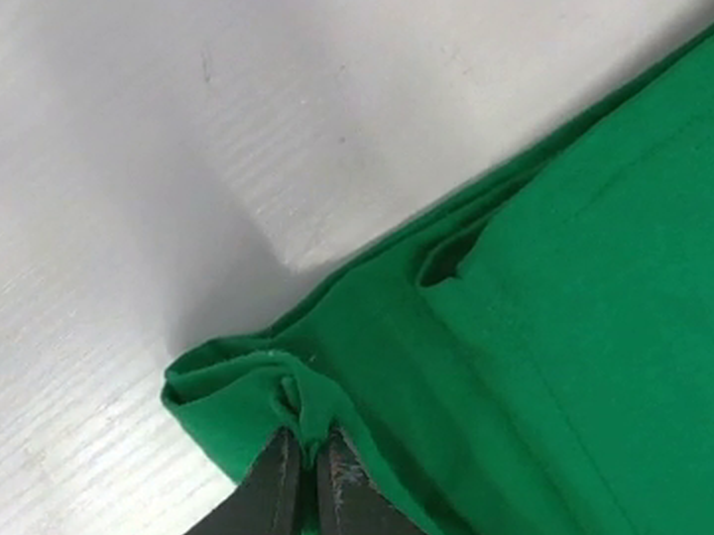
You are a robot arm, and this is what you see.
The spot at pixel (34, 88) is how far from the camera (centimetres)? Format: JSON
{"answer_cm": 16.5}

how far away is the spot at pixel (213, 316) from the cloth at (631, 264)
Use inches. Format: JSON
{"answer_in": 4.2}

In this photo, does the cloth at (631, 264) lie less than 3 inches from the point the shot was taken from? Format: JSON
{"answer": false}

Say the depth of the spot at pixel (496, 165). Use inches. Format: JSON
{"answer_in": 7.5}

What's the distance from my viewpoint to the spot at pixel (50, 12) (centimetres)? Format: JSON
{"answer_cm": 16.2}

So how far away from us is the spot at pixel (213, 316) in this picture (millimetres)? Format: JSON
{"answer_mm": 186}

